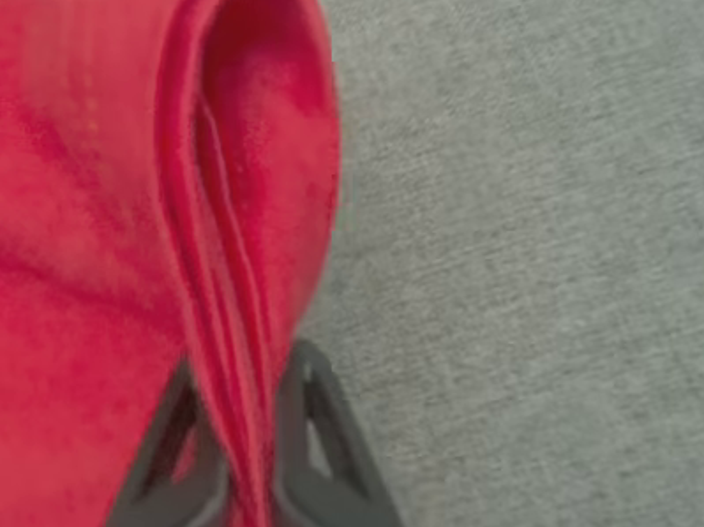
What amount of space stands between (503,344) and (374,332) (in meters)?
0.021

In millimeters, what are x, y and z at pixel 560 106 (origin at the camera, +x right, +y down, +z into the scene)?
(37, -29, 167)

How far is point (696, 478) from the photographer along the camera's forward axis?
5.56 inches

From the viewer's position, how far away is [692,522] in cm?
13.9

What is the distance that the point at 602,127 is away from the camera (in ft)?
0.543

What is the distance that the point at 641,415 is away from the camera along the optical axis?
0.145 m

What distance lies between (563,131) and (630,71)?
18 mm

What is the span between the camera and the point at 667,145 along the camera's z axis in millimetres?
164

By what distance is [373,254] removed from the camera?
154 millimetres

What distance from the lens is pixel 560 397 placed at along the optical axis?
0.476ft

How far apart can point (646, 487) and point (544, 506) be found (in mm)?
16

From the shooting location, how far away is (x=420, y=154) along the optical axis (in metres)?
0.162

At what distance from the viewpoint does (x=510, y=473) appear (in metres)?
0.141

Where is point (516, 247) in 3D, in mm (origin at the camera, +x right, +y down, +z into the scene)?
(28, -3, 155)

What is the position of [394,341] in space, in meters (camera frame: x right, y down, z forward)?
(0.007, 0.013, 0.148)
